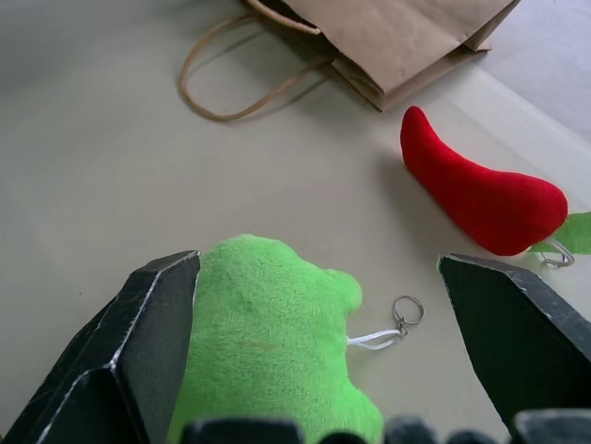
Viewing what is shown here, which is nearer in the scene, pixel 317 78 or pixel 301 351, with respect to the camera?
pixel 301 351

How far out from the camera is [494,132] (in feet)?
0.841

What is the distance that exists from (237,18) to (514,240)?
0.255 m

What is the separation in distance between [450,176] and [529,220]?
4.7cm

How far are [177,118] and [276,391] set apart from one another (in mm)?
182

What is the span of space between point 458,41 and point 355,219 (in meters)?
0.170

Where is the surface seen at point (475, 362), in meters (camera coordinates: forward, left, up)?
(0.086, -0.042, -0.033)

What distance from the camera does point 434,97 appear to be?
266 millimetres

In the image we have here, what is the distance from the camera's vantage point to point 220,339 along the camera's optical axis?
130 millimetres

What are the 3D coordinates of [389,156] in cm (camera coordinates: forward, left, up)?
(24.3, -6.1, 4.3)

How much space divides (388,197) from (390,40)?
0.122 metres

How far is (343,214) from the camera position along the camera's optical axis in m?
0.217

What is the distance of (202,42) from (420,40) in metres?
0.161

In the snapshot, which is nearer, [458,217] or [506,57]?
[458,217]

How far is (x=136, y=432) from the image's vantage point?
6.0cm

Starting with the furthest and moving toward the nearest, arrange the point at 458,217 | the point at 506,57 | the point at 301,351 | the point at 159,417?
the point at 506,57, the point at 458,217, the point at 301,351, the point at 159,417

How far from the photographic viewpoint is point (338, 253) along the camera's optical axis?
20.4cm

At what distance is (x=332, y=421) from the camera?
0.419ft

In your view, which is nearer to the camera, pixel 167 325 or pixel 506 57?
pixel 167 325

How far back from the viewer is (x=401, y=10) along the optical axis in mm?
278

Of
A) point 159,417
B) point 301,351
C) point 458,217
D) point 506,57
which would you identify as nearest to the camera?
point 159,417

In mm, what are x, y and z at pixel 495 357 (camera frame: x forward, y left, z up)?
(78, -42, -29)

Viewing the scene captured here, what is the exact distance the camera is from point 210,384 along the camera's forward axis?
0.125m
